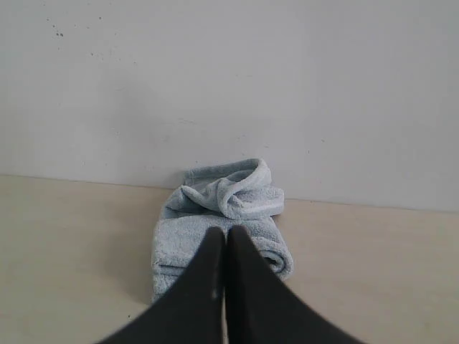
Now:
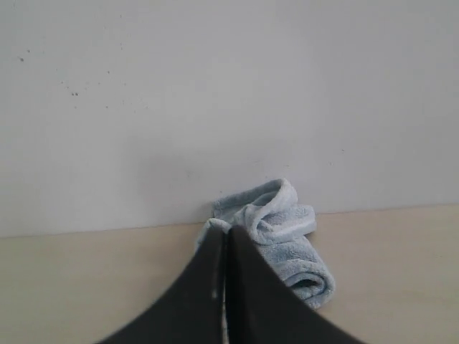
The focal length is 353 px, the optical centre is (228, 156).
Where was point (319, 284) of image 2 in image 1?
[278, 264]
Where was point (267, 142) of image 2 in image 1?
[250, 120]
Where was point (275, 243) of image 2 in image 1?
[242, 219]
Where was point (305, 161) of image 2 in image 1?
[284, 145]
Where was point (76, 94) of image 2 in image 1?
[61, 34]
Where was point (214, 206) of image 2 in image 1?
[187, 174]
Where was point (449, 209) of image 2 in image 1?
[409, 212]
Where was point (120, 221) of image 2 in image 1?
[89, 174]
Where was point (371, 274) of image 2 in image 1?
[328, 261]
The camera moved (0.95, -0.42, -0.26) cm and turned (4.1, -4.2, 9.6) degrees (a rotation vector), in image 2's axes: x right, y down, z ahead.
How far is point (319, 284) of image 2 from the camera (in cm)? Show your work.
Same point in image 1: (278, 264)
Lens distortion: small
Corrected for the turn = (278, 264) rotated by (-4.1, 4.2, -9.6) degrees = (326, 282)
Shift in x = 326 - 319 = 7 px, too small to triangulate
Depth by eye ≈ 45.7 cm
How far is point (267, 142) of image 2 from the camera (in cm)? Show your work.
Same point in image 1: (250, 120)
Lens distortion: small
Corrected for the turn = (250, 120) rotated by (-4.1, 4.2, -9.6) degrees = (272, 140)
Shift in x = 272 - 267 = 5 px, too small to triangulate
Depth by eye ≈ 66.3 cm
